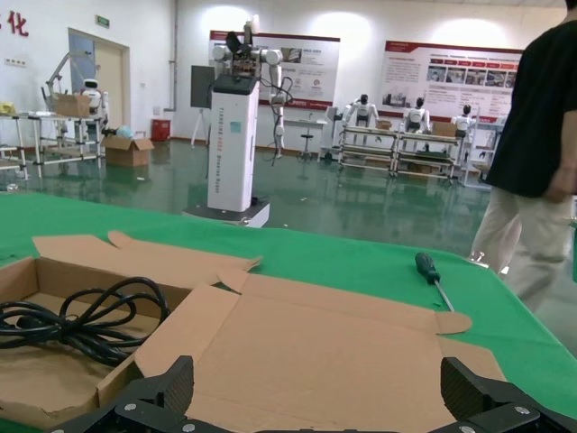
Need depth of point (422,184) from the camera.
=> 563 cm
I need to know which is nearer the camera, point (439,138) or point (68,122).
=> Point (68,122)
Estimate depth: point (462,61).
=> 604 cm
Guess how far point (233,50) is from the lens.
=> 252 cm
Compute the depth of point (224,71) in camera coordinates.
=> 260 cm
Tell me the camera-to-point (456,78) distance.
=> 611 cm
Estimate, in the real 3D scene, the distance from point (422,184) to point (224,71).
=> 402 cm
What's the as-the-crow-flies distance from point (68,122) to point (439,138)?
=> 572 cm
